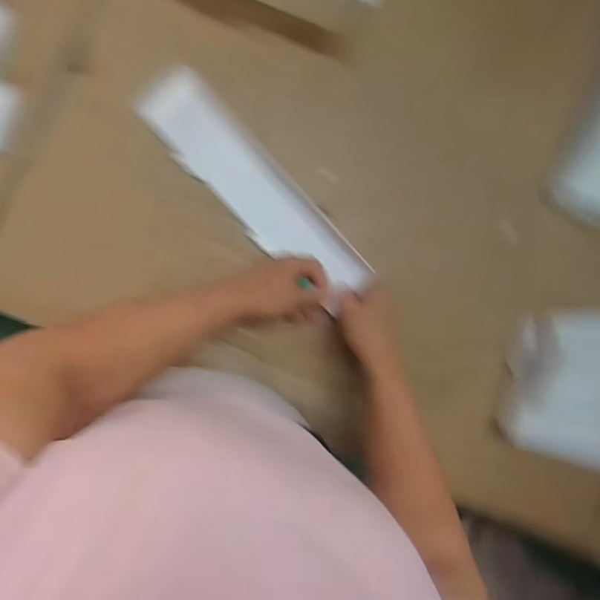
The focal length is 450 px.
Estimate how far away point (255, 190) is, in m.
0.511
